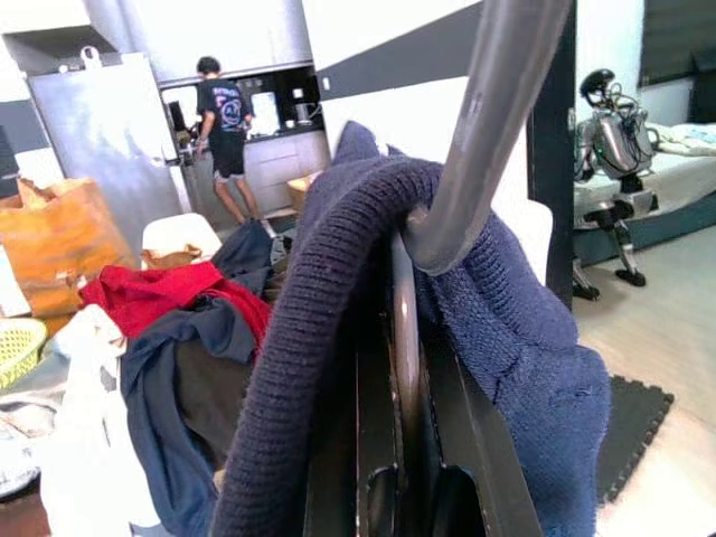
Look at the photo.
Which is further off, the knit collar near <326, 291> or point <262, 312>? Answer in JSON.

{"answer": "point <262, 312>"}

Which is further off, point <194, 359> or point <379, 206>? Answer in JSON.

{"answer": "point <194, 359>"}

Which is further off, point <521, 333> or point <93, 479>? Answer in JSON.

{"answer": "point <93, 479>"}

is point <267, 360> further away than 3 cm from cam
Answer in JSON.

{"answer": true}

So how far away from us is point <472, 267> in this picture (cm)? Answer in JSON.

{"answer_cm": 8.8}

Now find how far the knit collar near <326, 291> is from point <93, 479>. [cm] Answer in JSON.

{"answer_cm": 55.7}

